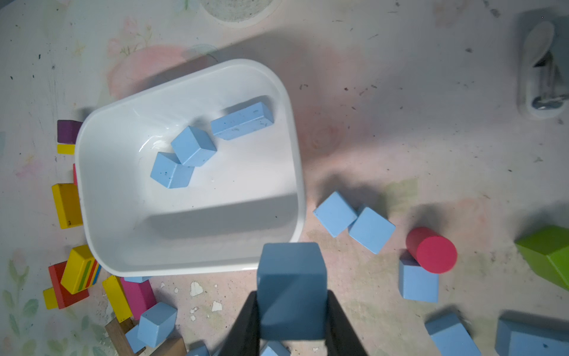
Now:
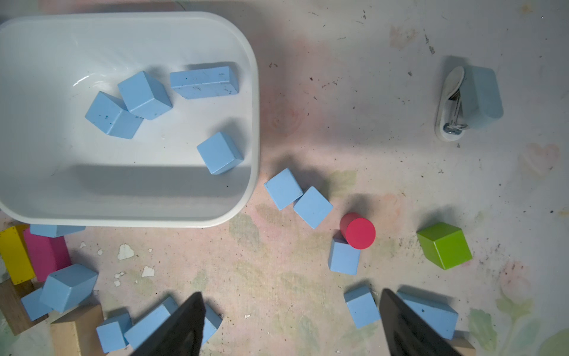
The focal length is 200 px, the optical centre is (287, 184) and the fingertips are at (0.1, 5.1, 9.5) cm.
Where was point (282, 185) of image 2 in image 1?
[333, 210]
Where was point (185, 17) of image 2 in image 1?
[216, 70]
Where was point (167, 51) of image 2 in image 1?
[206, 101]
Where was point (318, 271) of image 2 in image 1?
[388, 298]
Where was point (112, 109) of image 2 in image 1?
[169, 166]
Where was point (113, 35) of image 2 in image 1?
[162, 103]
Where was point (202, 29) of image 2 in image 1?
[232, 76]
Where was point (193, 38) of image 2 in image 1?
[225, 85]
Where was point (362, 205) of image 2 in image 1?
[431, 217]
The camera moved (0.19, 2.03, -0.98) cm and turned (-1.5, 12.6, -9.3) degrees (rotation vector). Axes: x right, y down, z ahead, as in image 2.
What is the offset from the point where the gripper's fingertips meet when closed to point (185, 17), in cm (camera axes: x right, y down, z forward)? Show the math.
In image 1: (216, 70)
Lens distortion: small, but non-square pixels can throw off triangulation
Estimated depth ~ 16.7 cm
Right of the camera ~ -8.6 cm
Down from the camera ~ -13.0 cm
Offset = (right, down, depth) - fingertips = (-8.6, -13.0, 16.7) - (0.1, 5.1, 9.5) = (-8.7, -18.1, 7.2) cm
Would the fingertips close on that exact spot? no
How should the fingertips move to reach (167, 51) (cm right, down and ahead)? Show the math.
In image 1: (206, 101)
Lens distortion: small, but non-square pixels can throw off triangulation
Estimated depth ~ 20.6 cm
Right of the camera ~ -12.4 cm
Down from the camera ~ -12.8 cm
Offset = (right, down, depth) - fingertips = (-12.4, -12.8, 20.6) - (0.1, 5.1, 9.5) = (-12.5, -17.9, 11.1) cm
Would the fingertips close on that exact spot? no
